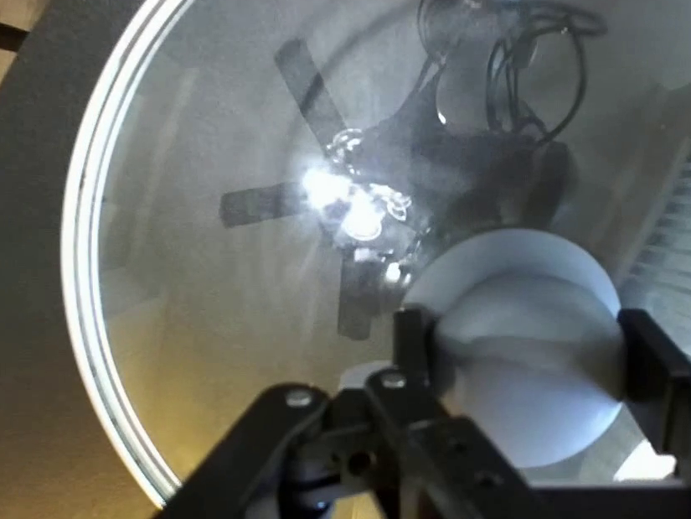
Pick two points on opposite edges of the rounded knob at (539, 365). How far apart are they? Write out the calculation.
Actual size ≈ 4.7 cm
Edge pixels: (467, 293), (604, 430)
Size in pixels = √((604 - 467)² + (430 - 293)²) = 194 px
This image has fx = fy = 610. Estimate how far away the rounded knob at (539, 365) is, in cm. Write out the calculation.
Depth = focal length × actual size / size in pixels = 610 × 4.7 / 194 = 14.8 cm
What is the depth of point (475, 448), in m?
0.10
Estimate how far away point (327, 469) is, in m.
0.12
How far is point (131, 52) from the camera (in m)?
0.17
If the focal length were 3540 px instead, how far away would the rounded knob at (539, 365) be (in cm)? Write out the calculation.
Depth = focal length × actual size / size in pixels = 3540 × 4.7 / 194 = 85.8 cm
